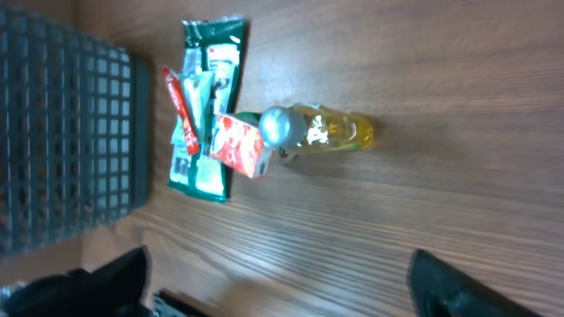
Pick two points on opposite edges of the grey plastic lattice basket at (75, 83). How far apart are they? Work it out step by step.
Actual span ≈ 34.9 cm
Edges: (74, 30), (74, 234)
Span in the image = 234 − 30 = 204 px
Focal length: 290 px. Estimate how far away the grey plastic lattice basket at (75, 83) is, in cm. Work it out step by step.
Depth = focal length × actual span / span in the image = 290 × 34.9 / 204 = 49.6 cm
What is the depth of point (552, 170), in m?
0.249
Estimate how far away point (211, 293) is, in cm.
50.7
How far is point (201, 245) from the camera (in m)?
0.516
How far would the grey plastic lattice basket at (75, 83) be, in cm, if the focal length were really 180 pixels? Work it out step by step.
Depth = focal length × actual span / span in the image = 180 × 34.9 / 204 = 30.8 cm
